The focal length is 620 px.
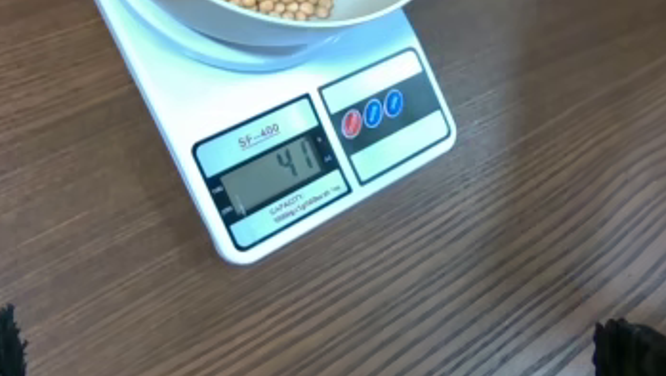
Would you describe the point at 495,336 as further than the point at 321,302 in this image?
Yes

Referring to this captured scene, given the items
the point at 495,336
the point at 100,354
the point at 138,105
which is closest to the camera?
the point at 100,354

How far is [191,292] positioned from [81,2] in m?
0.151

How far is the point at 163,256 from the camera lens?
0.953 ft

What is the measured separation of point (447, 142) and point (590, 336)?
149 millimetres

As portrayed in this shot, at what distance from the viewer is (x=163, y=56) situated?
0.282m

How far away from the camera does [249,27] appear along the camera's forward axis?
0.743 feet

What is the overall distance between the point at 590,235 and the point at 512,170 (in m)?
0.068

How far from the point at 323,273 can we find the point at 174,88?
0.388ft

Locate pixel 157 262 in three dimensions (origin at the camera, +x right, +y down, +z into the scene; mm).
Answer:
(-81, 34, 289)

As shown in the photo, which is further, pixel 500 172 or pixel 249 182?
pixel 500 172

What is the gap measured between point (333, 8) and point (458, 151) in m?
0.122

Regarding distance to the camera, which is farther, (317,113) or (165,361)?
(317,113)

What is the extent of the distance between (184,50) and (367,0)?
0.287 ft

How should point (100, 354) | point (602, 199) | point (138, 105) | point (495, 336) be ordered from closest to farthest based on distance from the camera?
point (100, 354) → point (138, 105) → point (495, 336) → point (602, 199)

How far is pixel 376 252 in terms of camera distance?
1.097ft

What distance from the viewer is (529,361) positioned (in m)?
0.360

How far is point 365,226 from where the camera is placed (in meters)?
0.334

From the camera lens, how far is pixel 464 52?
0.380 metres

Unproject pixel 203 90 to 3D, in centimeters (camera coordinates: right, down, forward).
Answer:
(-6.1, -4.6, 28.7)

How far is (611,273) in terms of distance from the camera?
0.396 meters

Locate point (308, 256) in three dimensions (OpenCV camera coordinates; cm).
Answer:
(-1.3, 3.4, 31.9)

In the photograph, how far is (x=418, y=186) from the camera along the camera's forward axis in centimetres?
35.1
